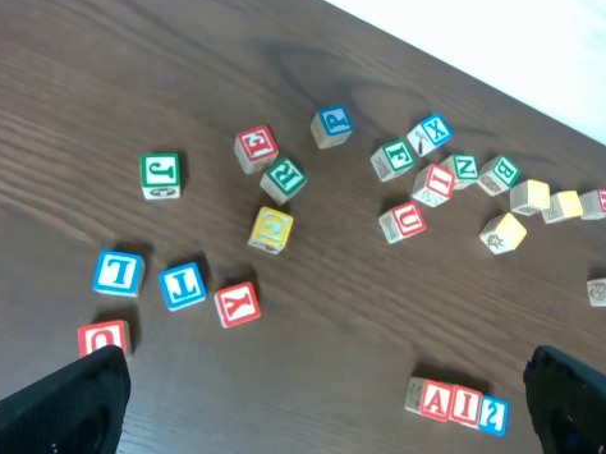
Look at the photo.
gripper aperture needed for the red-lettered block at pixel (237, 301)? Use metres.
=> 0.031 metres
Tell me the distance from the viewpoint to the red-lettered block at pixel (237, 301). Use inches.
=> 13.2 inches
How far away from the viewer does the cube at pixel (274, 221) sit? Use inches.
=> 14.2 inches
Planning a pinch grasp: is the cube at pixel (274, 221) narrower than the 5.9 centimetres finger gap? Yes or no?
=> yes
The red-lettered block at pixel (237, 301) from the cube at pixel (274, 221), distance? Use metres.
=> 0.074 metres
